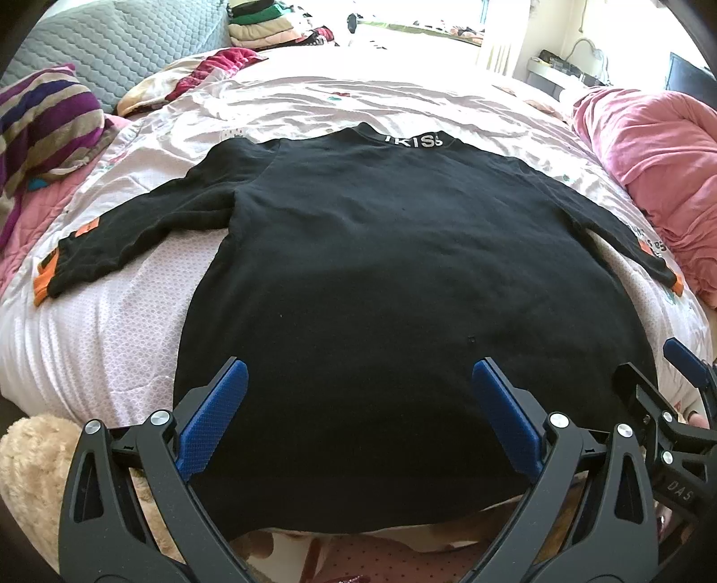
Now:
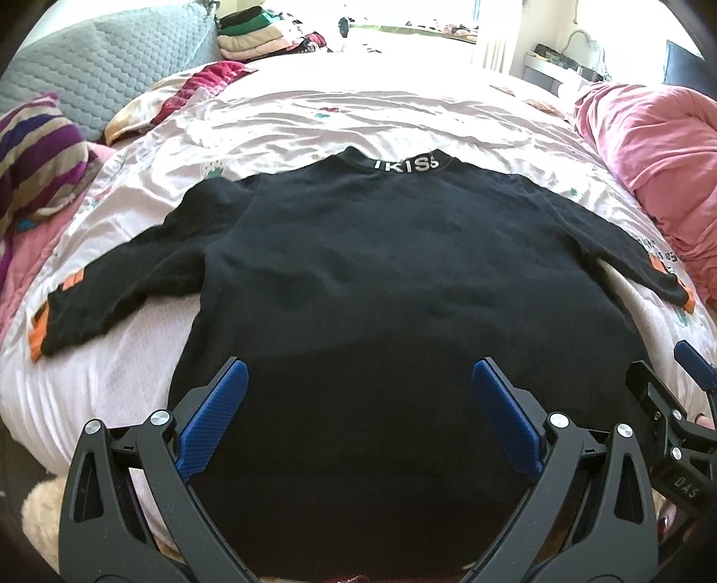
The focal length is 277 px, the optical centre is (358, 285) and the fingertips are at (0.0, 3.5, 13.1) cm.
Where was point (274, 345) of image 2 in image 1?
[296, 266]
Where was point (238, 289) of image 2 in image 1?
[264, 222]
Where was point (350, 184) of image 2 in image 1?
[363, 152]
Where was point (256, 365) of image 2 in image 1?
[279, 282]
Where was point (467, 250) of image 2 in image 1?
[469, 209]
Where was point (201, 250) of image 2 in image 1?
[230, 190]
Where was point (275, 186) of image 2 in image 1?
[295, 149]
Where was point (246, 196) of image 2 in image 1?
[268, 154]
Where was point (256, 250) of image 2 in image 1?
[280, 195]
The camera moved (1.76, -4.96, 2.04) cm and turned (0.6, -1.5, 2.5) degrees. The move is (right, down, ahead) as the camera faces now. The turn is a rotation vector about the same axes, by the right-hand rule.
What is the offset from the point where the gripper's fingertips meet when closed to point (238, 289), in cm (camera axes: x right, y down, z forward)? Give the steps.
In image 1: (264, 222)
Lens distortion: too large to triangulate
Estimated depth ~ 19.5 cm
Right of the camera ~ -9.0 cm
Down from the camera ~ 0.3 cm
Offset = (right, down, depth) - fingertips = (-9.0, 0.3, 19.5) - (0.0, 3.5, 13.1) = (-9.0, -3.2, 6.4) cm
If I closed now, would that point be between the fingertips? no
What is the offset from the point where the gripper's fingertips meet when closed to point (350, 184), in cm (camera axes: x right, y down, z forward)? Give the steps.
In image 1: (363, 152)
Lens distortion: too large to triangulate
Estimated depth ~ 30.2 cm
Right of the camera ~ -0.9 cm
Down from the camera ~ -11.6 cm
Offset = (right, down, depth) - fingertips = (-0.9, -11.6, 30.2) - (0.0, 3.5, 13.1) = (-0.9, -15.1, 17.1) cm
If I closed now, would that point be between the fingertips? no
